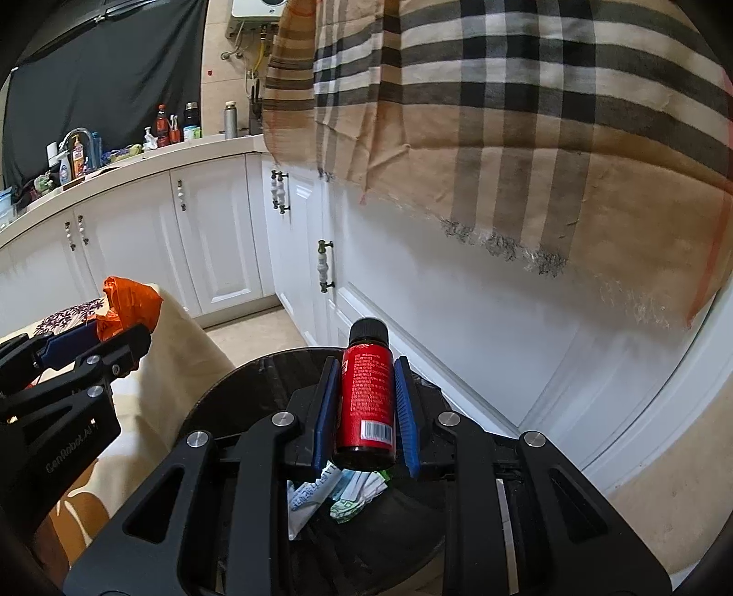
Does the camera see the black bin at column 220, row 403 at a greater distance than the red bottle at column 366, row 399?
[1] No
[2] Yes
2
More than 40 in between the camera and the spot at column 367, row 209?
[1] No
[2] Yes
1
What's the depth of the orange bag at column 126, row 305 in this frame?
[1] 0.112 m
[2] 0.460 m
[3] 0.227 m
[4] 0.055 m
1
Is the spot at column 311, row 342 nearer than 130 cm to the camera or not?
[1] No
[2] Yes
2
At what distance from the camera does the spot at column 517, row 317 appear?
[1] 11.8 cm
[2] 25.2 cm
2
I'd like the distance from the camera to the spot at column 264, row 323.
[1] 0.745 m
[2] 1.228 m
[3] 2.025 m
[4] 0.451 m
2
